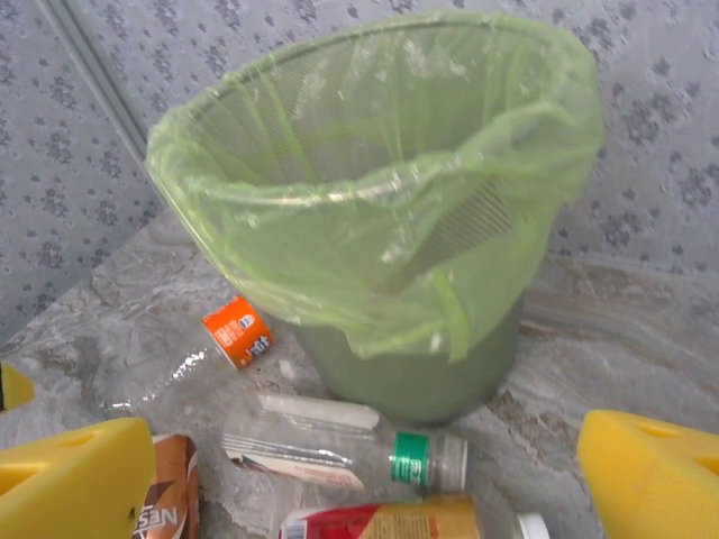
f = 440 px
Which has the larger depth value, the point at (21,264) or the point at (283,491)?
The point at (21,264).

I need to know: is the point at (152,92) over 1400 mm from the camera? (yes/no)
No.

which of the point at (681,340) and the green-capped bottle at (337,444) does the camera see from farther away
The point at (681,340).

Where along the depth axis is the point at (478,332), counting from the camera? Measure in mm.
About 235 mm.

